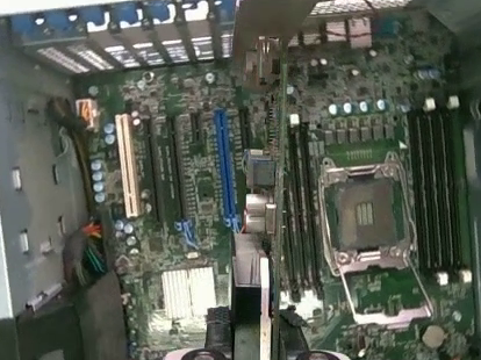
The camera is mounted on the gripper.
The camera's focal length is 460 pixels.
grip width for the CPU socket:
7.6cm
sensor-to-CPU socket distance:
39.5cm
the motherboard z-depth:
39.8cm
